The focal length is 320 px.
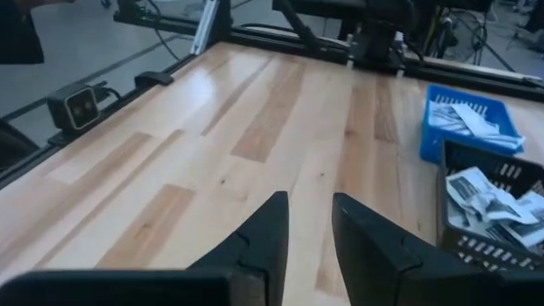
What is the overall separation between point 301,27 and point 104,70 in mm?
2400

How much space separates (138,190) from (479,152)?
1.246 ft

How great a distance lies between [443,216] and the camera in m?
0.269

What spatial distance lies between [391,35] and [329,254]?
21.18 inches

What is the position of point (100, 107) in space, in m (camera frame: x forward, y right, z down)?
(0.423, -0.225, -0.060)

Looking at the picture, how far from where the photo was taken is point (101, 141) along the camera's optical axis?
390 mm

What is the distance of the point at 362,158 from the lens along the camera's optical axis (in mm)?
411

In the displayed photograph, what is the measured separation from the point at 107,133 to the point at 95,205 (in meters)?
0.128

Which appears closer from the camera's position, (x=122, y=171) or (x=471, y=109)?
(x=122, y=171)

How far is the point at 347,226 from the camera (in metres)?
0.087

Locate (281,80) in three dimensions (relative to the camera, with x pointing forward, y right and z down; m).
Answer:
(0.589, 0.019, -0.135)

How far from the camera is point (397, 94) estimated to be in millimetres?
588

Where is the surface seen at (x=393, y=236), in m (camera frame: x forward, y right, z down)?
(0.072, 0.028, 0.019)

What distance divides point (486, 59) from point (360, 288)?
421.2 centimetres

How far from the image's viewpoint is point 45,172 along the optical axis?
1.115 feet

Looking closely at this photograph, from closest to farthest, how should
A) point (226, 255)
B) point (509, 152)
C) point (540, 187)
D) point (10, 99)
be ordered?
point (226, 255) < point (540, 187) < point (509, 152) < point (10, 99)

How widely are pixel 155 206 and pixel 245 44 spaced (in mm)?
522

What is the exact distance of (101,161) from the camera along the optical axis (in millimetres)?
360

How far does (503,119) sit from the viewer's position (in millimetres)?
444

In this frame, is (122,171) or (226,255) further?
(122,171)

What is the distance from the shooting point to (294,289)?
255 millimetres

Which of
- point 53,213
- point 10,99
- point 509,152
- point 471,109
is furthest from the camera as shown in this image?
point 10,99

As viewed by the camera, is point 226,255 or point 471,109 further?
point 471,109
